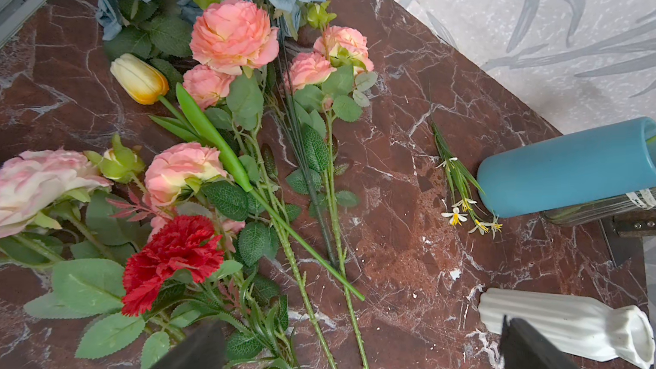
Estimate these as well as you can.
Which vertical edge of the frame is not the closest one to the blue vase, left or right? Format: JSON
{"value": "left"}
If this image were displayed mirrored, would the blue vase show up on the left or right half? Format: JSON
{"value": "left"}
